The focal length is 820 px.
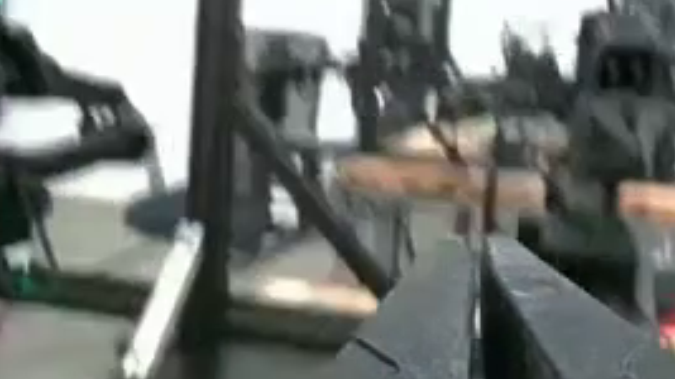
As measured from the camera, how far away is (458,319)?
0.263ft

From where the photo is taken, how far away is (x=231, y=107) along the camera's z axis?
80.2 centimetres

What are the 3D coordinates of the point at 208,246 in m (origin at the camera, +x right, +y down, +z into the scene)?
(-0.123, 0.054, 0.819)

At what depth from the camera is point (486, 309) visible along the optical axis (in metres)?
0.093

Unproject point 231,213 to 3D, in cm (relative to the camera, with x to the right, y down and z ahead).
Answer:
(-10.3, 2.2, 82.7)

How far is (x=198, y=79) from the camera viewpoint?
79.9 centimetres

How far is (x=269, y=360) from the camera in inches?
31.63

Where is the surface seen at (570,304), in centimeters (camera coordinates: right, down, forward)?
(2.4, 1.2, 8.3)

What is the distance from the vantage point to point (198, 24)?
2.600 ft

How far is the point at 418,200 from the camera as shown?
1842 millimetres

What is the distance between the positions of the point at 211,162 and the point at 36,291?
0.861 ft

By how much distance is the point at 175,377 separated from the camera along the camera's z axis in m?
0.756

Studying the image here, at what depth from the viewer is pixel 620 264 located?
696mm
